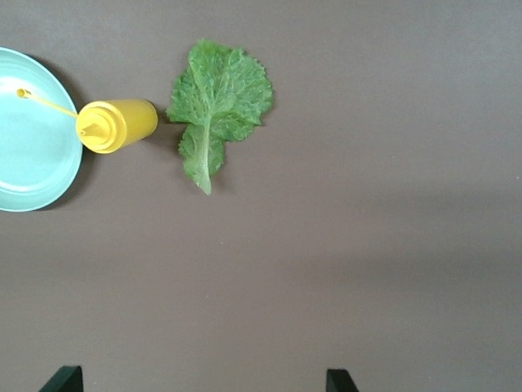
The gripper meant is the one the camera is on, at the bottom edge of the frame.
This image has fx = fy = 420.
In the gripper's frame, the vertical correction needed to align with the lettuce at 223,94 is 18 cm up.
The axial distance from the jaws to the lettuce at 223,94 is 34 cm.
